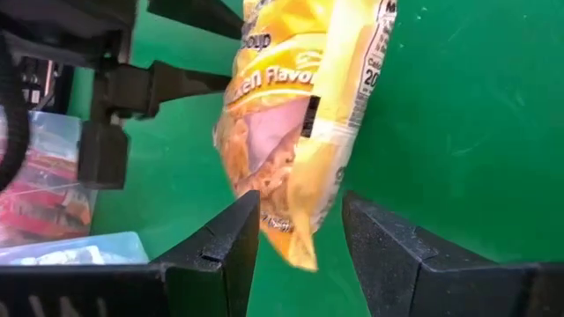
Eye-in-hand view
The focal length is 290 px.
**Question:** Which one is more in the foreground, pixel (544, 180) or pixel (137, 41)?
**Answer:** Pixel (544, 180)

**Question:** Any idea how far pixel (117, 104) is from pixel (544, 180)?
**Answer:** 8 inches

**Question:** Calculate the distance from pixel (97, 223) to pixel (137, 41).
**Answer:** 12 inches

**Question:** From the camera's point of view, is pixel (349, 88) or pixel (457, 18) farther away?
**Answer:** Pixel (457, 18)

